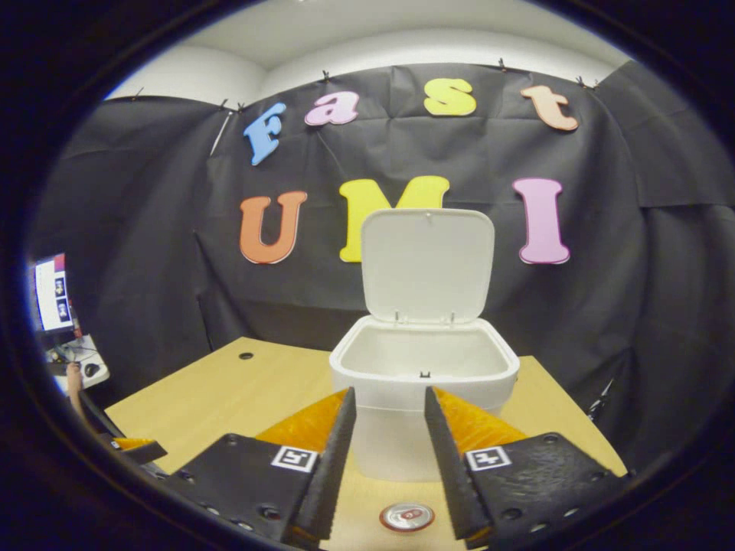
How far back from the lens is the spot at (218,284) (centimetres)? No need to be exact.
Approx. 95 centimeters.

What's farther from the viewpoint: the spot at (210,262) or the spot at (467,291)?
The spot at (210,262).

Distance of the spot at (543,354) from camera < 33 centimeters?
No.

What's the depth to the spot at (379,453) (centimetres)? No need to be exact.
Approx. 23 centimeters.

